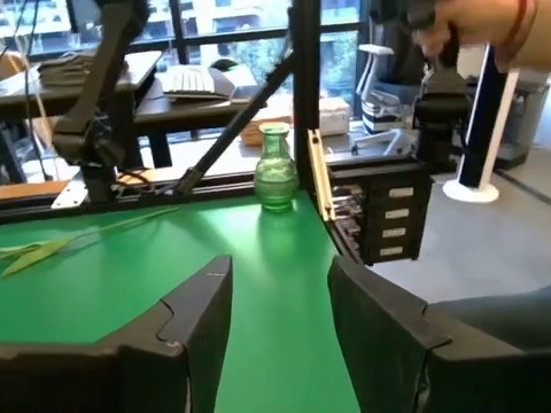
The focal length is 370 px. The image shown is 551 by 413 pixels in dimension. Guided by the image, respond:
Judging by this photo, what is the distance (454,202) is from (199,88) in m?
1.784

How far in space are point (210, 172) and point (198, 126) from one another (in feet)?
1.057

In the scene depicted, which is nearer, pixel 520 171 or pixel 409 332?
pixel 409 332

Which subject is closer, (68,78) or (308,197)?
(308,197)

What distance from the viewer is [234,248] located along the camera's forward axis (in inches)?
20.71

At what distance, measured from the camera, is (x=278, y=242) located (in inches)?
21.04

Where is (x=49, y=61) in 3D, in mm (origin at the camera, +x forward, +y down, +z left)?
(952, -390, 605)

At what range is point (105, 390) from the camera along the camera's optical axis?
0.113ft

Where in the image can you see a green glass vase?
(274, 170)

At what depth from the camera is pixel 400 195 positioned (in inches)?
27.68

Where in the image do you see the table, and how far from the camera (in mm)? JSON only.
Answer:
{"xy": [176, 293], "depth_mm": 77}

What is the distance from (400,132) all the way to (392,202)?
227.1cm

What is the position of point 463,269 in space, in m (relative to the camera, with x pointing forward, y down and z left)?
(1.724, 0.281, -0.837)

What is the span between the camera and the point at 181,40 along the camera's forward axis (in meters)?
3.121

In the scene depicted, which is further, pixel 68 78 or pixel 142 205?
pixel 68 78

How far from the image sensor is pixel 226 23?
311.6 cm

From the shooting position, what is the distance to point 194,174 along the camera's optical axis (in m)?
0.629

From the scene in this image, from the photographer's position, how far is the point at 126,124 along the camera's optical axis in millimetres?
937

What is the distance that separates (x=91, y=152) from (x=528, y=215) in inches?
89.25
